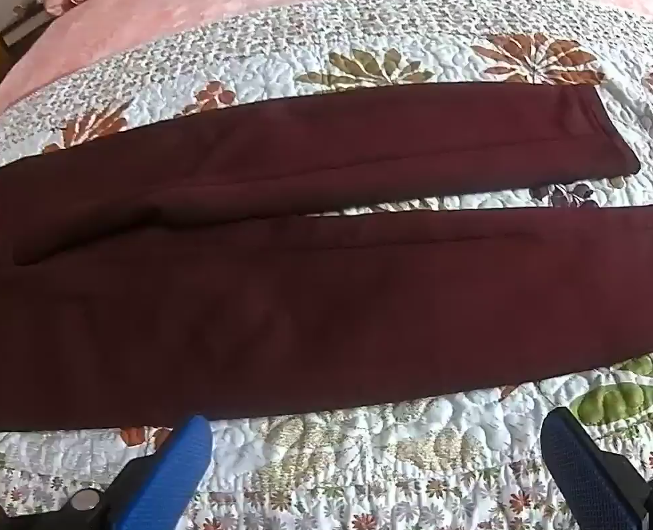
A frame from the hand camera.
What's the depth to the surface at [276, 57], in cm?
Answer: 44.8
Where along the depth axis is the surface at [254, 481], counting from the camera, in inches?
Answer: 9.1
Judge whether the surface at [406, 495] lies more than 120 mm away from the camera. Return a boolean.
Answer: true
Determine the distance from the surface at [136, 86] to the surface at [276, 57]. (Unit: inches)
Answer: 8.1
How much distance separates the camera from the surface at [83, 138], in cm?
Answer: 45.0
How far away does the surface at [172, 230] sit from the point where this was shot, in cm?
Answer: 33.8
